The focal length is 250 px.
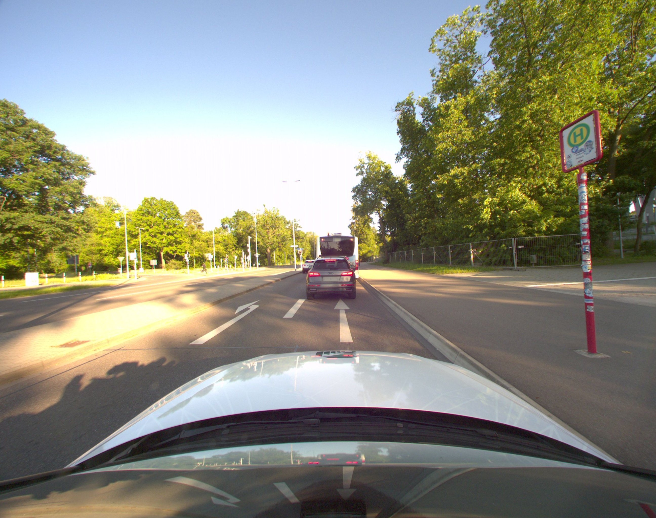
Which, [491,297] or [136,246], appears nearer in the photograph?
[491,297]

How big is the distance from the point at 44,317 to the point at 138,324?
4.26 metres

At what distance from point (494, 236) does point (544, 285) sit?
11222 mm

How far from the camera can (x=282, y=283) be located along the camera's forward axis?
16.0m

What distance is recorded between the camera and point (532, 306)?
5800mm

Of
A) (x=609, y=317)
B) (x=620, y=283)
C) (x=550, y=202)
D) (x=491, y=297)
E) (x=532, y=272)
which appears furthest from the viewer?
(x=550, y=202)

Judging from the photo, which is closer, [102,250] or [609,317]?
[609,317]

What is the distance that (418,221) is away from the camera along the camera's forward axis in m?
31.7

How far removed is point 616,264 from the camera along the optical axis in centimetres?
1552

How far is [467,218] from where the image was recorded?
20.9m

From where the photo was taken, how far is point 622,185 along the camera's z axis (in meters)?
20.1

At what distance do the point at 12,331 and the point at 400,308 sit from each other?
8.51m

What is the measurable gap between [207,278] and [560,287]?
25.1m

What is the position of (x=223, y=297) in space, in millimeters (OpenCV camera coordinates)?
(-4176, 1517, 9351)

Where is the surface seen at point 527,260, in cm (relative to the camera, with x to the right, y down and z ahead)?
(1449, 19, 1827)

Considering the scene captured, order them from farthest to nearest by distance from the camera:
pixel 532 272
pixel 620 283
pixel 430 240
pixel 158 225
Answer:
pixel 158 225, pixel 430 240, pixel 532 272, pixel 620 283

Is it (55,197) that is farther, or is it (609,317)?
(55,197)

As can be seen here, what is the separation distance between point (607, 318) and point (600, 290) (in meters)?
3.71

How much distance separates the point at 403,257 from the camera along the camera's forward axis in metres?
41.4

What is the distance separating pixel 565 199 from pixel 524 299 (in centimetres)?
1756

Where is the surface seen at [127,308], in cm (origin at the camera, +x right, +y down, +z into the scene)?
(-618, 151, 739)

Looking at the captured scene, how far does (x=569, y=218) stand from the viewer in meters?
15.1

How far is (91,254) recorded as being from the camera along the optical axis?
70.4 metres
